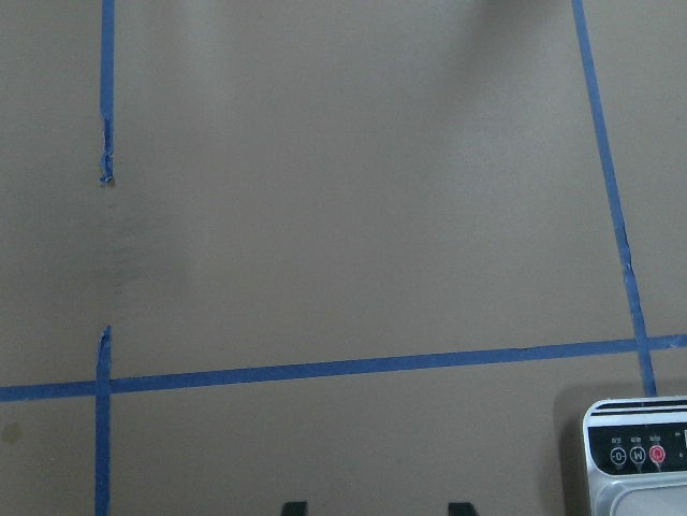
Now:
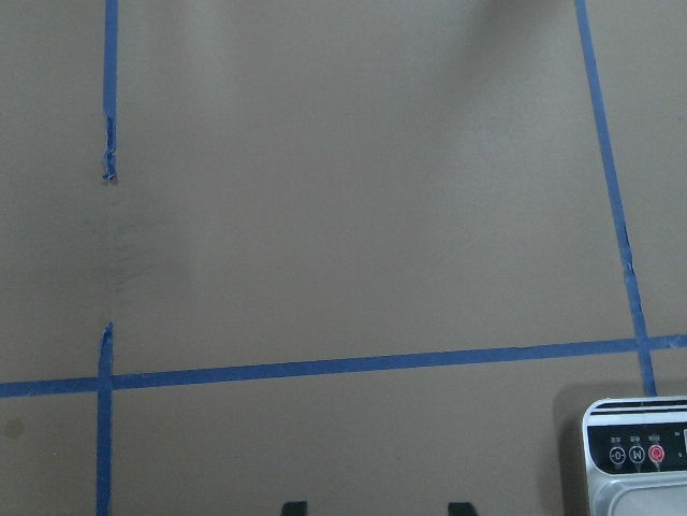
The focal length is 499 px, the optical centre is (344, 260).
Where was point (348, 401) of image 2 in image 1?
[348, 403]
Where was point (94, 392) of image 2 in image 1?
[93, 396]
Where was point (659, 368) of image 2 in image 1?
[659, 368]
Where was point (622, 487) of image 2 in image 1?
[623, 488]
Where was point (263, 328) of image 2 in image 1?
[262, 330]
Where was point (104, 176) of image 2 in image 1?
[101, 179]
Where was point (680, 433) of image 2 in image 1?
[680, 433]
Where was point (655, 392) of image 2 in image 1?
[655, 393]
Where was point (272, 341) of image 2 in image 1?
[271, 343]
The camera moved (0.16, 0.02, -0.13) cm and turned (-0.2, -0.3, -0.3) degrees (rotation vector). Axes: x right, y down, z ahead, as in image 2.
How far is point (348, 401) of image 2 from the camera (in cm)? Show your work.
Match in image 1: (348, 403)
Lens distortion: small
Without the rotation = (348, 403) rotated by (0.2, 0.3, 0.3) degrees = (350, 401)
Disparity in x = 350 − 348 = 2 px, too small to triangulate
Depth ≈ 36.2 cm
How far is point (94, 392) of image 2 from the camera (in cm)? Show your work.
Match in image 1: (93, 396)
Lens distortion: small
Without the rotation = (93, 396) rotated by (0.2, 0.3, 0.3) degrees = (96, 392)
Disparity in x = 96 − 94 = 2 px, too small to triangulate
Depth ≈ 34.8 cm
